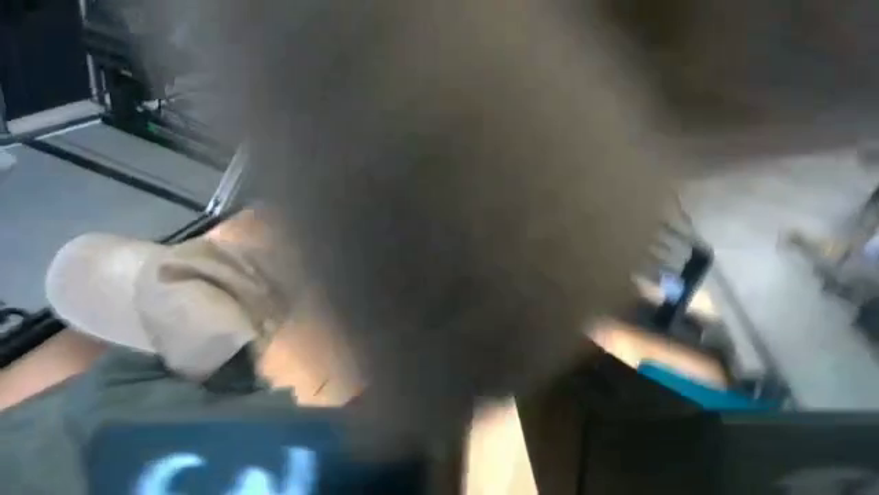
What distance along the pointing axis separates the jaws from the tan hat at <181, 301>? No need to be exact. about 23 centimeters
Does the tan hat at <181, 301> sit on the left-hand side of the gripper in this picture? yes
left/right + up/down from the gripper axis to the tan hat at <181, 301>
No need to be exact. 22 centimeters to the left; 11 centimeters down
